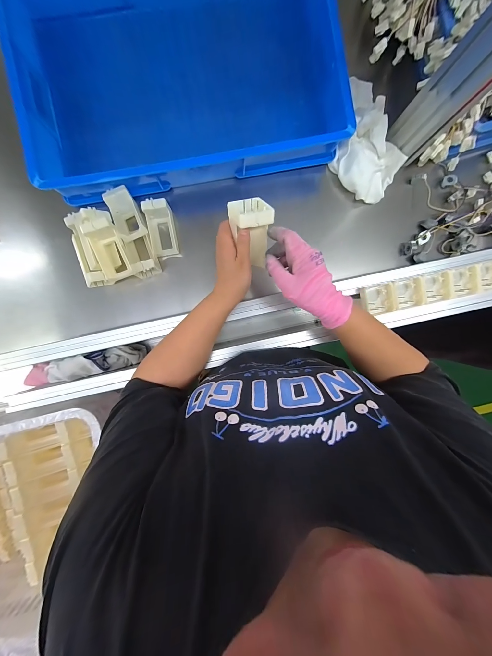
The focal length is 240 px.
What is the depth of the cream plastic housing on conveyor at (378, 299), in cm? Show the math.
Edge pixels: (361, 304), (396, 295)
Actual size: about 6.4 cm
Size in the image = sqrt((396 - 361)^2 + (304 - 295)^2) = 36 px
Distance = focal length * actual size / size in the image = 240 * 6.4 / 36 = 42.7 cm
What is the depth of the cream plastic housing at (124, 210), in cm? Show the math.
Edge pixels: (112, 188), (136, 239)
Actual size: about 11.5 cm
Size in the image = sqrt((136 - 112)^2 + (239 - 188)^2) = 56 px
Distance = focal length * actual size / size in the image = 240 * 11.5 / 56 = 49.3 cm
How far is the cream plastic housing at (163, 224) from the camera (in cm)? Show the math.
Edge pixels: (151, 198), (168, 258)
Actual size: about 13.6 cm
Size in the image = sqrt((168 - 151)^2 + (258 - 198)^2) = 62 px
Distance = focal length * actual size / size in the image = 240 * 13.6 / 62 = 52.6 cm
